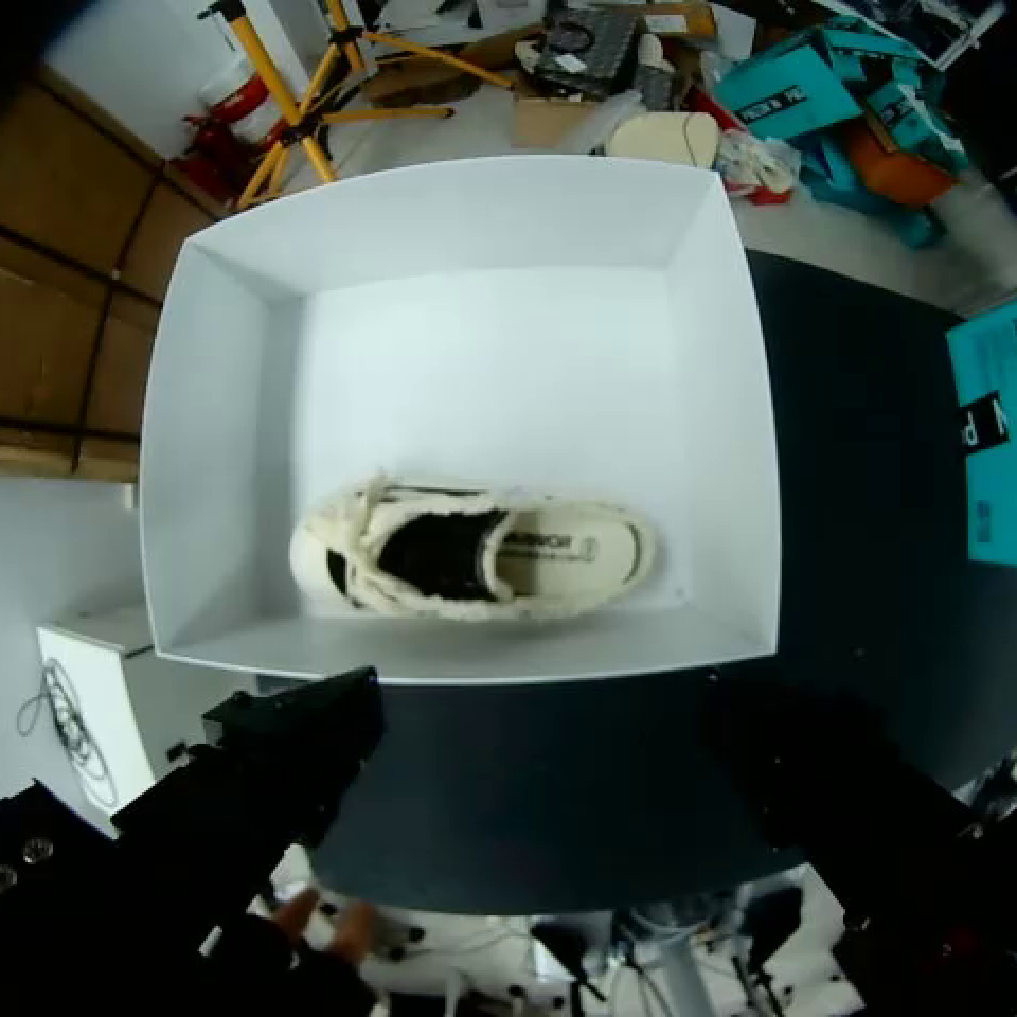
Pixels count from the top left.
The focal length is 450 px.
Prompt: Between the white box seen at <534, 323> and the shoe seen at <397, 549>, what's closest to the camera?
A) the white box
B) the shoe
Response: B

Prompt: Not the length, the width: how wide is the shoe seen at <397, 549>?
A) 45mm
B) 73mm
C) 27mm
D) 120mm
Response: B

